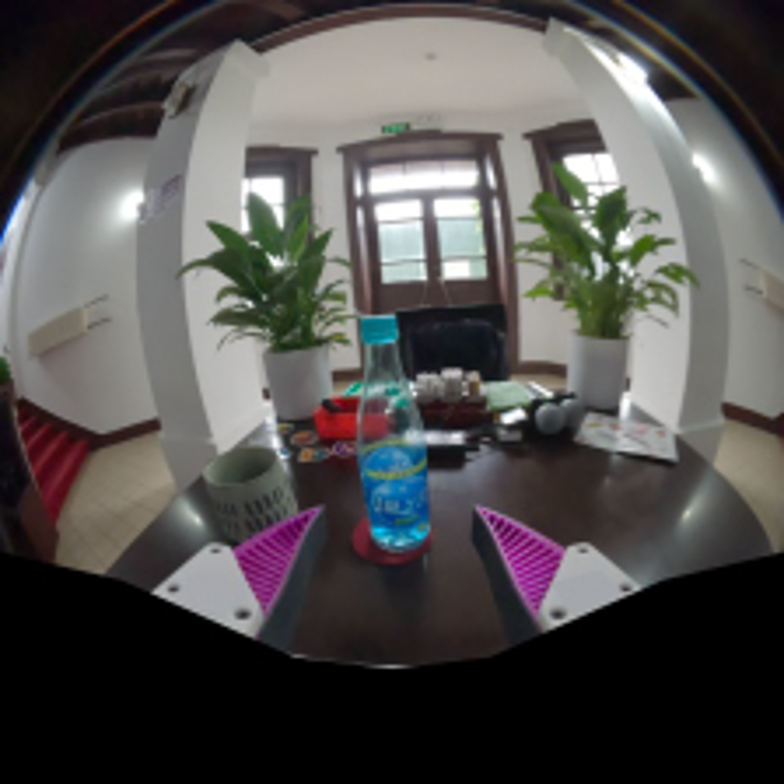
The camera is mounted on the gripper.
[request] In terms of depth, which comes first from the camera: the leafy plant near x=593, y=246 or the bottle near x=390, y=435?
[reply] The bottle
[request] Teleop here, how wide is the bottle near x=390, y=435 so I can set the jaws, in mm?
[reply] 56 millimetres
